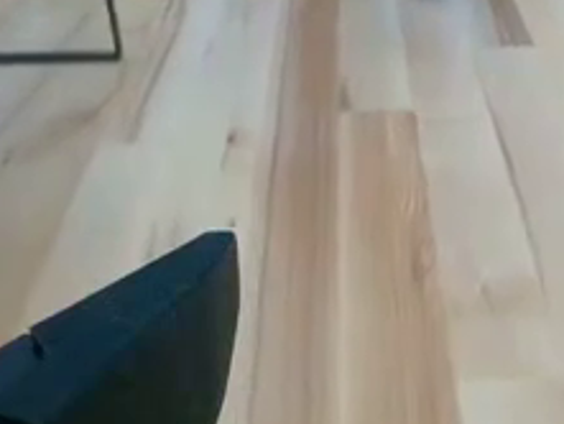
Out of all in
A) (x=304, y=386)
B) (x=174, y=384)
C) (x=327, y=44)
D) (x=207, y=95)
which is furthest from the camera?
(x=327, y=44)

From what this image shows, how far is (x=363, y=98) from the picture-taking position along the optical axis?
496 millimetres

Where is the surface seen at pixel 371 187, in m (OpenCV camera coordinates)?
(0.046, -0.013, 0.423)

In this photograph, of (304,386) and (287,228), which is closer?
(304,386)

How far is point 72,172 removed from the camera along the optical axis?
0.452 meters

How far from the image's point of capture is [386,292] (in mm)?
360

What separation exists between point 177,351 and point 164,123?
0.406 metres

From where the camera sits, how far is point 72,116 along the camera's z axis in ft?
1.641

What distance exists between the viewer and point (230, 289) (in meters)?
0.108

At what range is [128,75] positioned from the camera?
21.07 inches

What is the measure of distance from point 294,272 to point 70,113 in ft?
0.660

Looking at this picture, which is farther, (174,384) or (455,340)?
(455,340)

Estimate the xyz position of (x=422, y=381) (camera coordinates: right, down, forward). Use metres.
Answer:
(0.054, 0.064, 0.320)

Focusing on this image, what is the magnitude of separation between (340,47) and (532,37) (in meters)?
0.133

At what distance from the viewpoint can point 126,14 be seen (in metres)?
0.614

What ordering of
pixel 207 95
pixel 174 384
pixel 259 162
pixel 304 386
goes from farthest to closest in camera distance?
pixel 207 95 > pixel 259 162 > pixel 304 386 > pixel 174 384

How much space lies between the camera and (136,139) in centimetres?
47.4

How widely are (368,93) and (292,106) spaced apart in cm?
4.8

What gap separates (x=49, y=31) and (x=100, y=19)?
3.6 centimetres

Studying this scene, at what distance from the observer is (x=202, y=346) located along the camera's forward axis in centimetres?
9.6

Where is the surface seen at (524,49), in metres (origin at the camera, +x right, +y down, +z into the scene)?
(0.163, -0.108, 0.534)

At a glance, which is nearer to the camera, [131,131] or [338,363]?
[338,363]

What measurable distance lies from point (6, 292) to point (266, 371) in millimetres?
126
